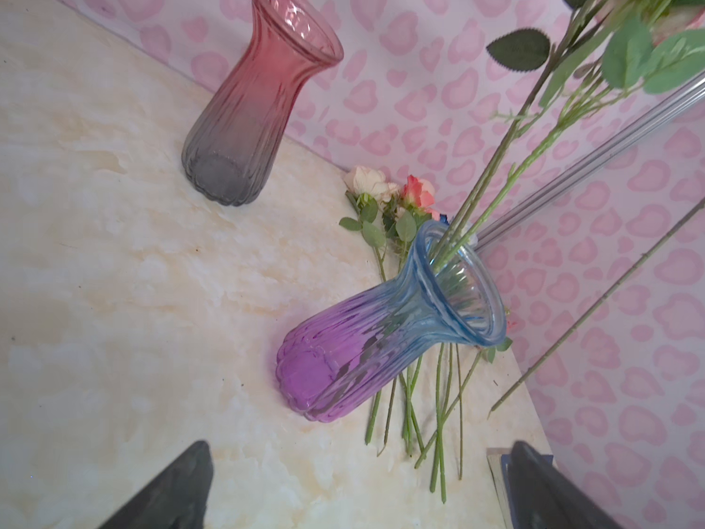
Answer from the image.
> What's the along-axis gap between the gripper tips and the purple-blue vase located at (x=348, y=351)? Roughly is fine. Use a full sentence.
The remaining forward travel before the fingers are even with the purple-blue vase located at (x=348, y=351) is 0.16 meters.
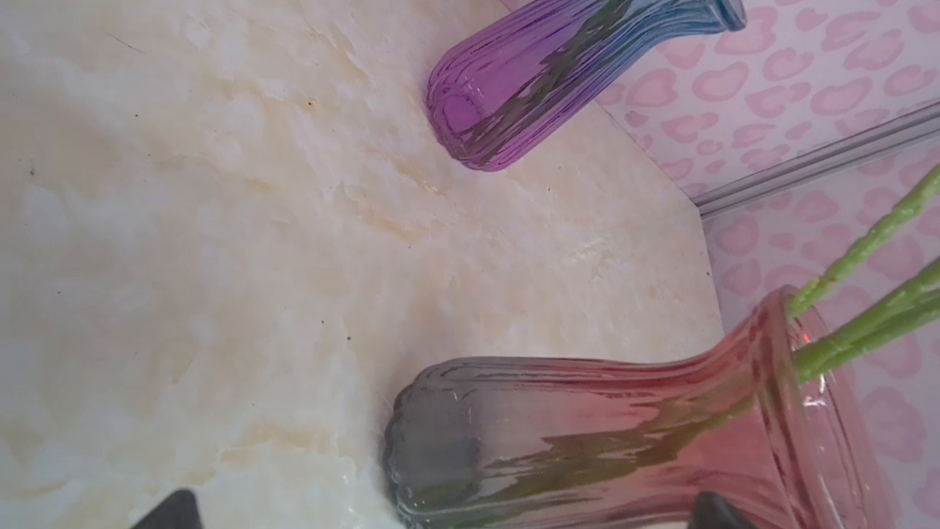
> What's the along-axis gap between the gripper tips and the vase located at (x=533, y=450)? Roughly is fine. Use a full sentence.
The remaining forward travel before the fingers are even with the vase located at (x=533, y=450) is 0.10 meters.
